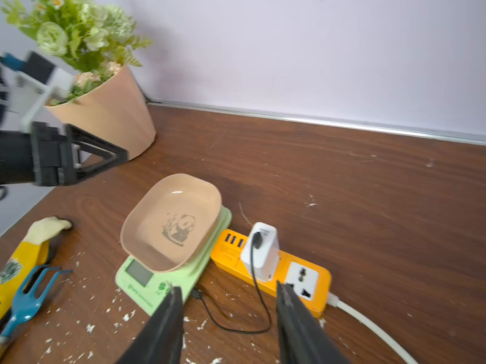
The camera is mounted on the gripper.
Does the end effector need a leftward or rightward shift to align with the white adapter located at 265,253? right
pointing line of jaws within 2 inches of the orange power strip located at 231,241
Answer yes or no. no
What's the camera depth reading for the white adapter located at 265,253? Answer in inches. 9.1 inches
